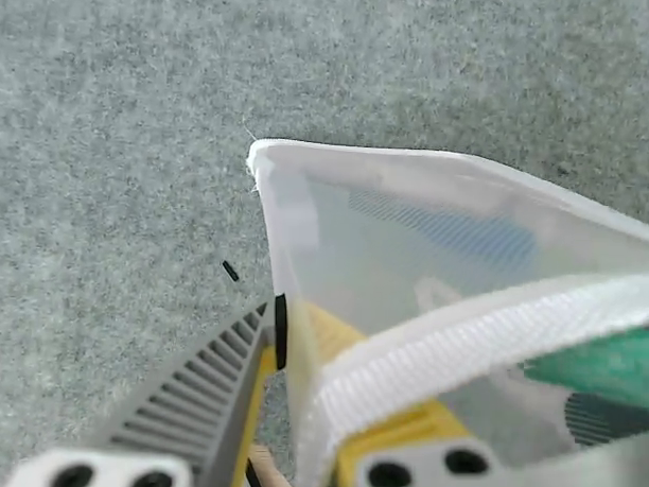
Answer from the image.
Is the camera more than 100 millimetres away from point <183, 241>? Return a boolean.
true

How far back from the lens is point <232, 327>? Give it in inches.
~4.5 inches

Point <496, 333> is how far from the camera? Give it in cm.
~9.4 centimetres

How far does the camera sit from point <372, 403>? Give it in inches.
~3.4 inches

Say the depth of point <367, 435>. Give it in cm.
~8.2 centimetres

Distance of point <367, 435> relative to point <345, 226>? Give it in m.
~0.166 metres

